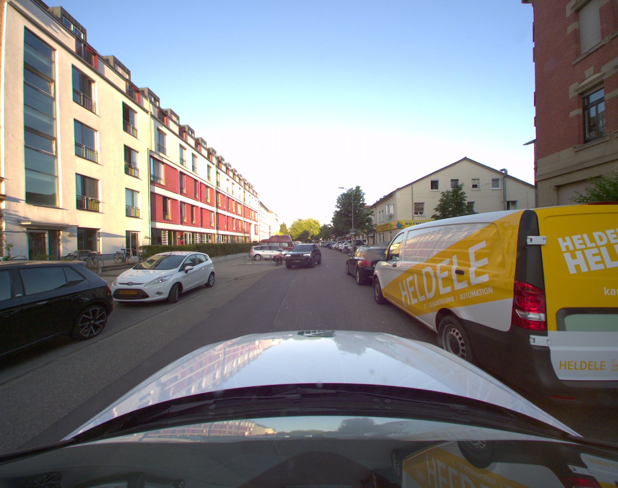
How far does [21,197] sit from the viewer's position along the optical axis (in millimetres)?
12331

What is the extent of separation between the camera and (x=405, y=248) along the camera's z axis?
4267 millimetres

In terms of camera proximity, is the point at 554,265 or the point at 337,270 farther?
the point at 337,270

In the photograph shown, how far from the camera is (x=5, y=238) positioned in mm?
11678

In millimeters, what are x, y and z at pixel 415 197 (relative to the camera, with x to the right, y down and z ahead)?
(13132, -5650, 29650)

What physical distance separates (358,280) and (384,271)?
10.4ft

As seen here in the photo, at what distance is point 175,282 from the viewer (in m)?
6.85

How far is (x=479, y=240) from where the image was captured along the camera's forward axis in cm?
242

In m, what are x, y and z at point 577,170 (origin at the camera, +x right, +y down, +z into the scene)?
(11.25, -3.03, 9.86)

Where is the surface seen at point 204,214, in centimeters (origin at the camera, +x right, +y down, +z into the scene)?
(-1562, -400, 3334)

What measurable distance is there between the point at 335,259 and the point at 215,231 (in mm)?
23722

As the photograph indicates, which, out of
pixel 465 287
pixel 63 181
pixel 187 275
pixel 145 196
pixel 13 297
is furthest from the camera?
pixel 145 196

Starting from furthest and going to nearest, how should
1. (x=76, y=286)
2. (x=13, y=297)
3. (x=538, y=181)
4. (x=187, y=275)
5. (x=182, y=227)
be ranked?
1. (x=182, y=227)
2. (x=538, y=181)
3. (x=187, y=275)
4. (x=76, y=286)
5. (x=13, y=297)

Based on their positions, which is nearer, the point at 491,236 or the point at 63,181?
the point at 491,236

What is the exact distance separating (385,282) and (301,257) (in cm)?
946

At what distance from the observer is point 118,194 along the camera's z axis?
18.5 m

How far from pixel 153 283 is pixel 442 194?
106 feet

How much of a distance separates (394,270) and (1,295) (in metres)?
6.35

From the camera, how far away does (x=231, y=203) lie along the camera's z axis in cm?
4417

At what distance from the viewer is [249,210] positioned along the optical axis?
56.3 metres

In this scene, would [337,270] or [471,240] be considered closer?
[471,240]

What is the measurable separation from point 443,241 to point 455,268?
49 cm

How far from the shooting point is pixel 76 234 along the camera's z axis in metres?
15.1
